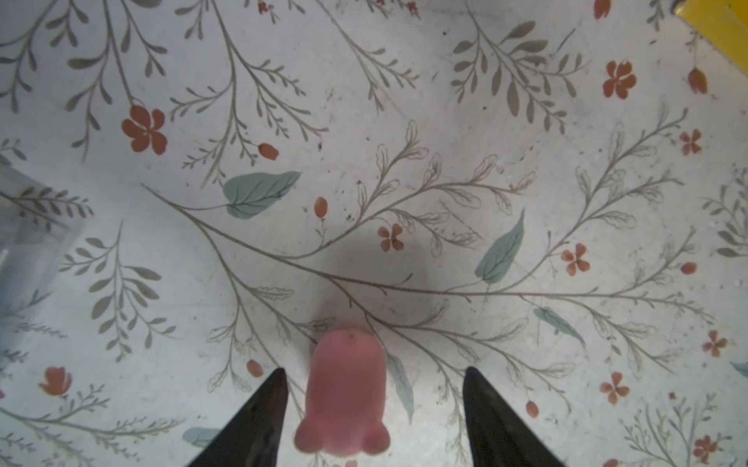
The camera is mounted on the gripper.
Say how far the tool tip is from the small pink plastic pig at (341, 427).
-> 18mm.
